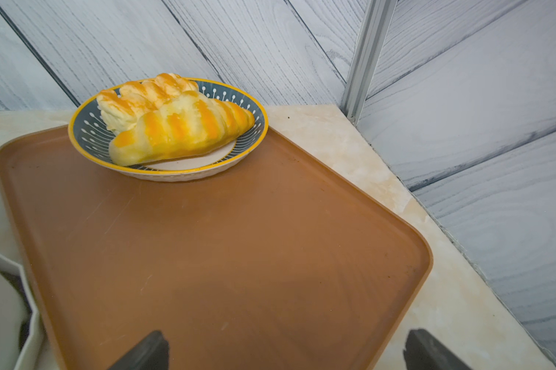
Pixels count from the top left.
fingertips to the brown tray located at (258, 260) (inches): 4.6
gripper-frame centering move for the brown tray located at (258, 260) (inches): left by 1.1 / down by 2.1
